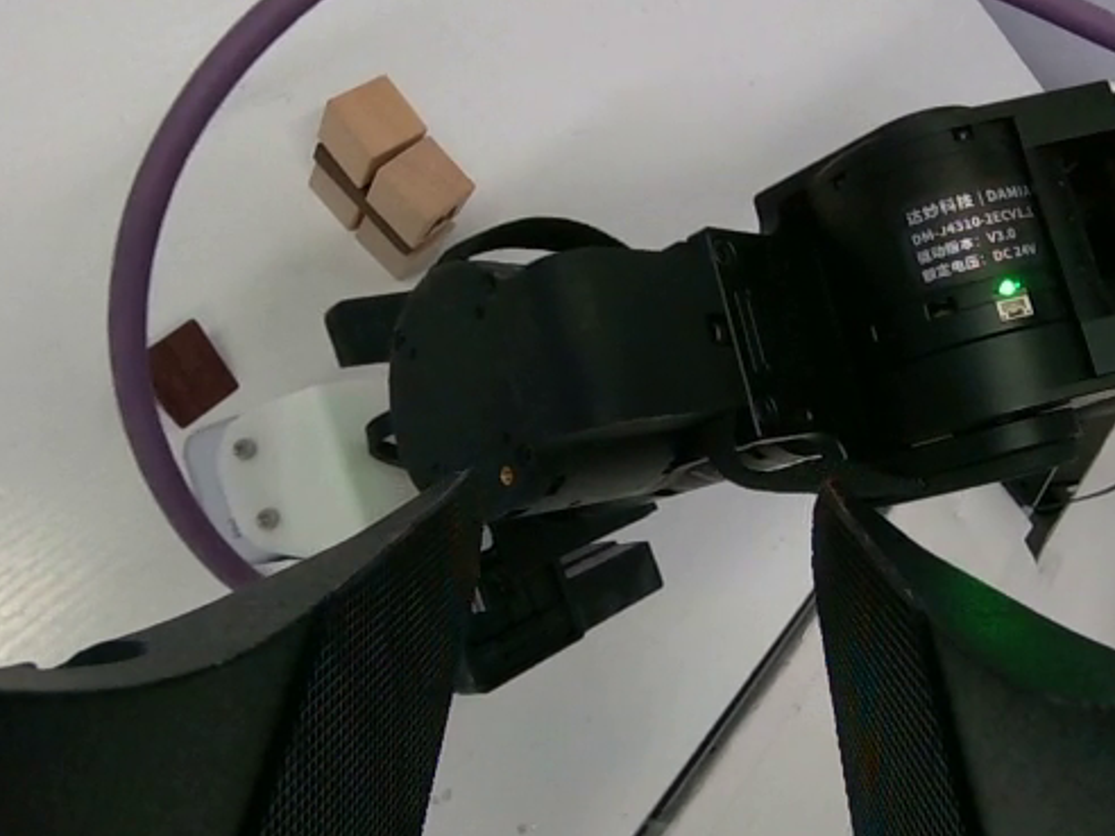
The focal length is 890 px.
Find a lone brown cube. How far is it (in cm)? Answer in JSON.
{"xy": [189, 372], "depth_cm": 36.3}
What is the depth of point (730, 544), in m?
0.486
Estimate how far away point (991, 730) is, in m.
0.065
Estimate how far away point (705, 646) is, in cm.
46.3
